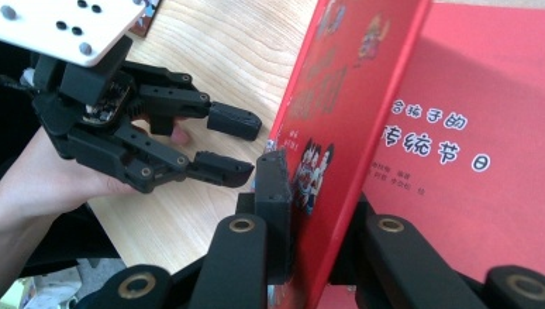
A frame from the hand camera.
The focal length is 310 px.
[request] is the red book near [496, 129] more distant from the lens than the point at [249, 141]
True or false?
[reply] false
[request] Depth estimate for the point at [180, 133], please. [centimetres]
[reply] 27.1 cm
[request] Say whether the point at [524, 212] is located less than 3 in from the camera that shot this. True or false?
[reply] false
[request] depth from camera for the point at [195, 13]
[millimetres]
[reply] 301 mm
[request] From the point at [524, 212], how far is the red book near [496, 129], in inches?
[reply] 1.8 in
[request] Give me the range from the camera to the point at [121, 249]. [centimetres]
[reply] 31.8 cm
